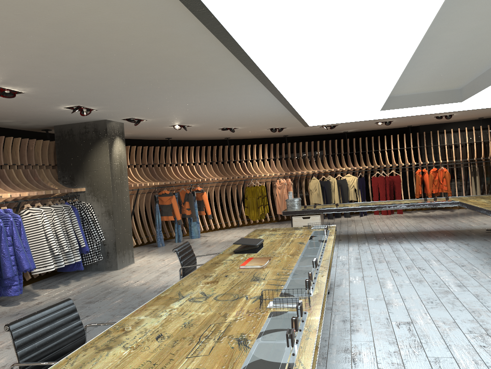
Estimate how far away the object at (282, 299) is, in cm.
256.0
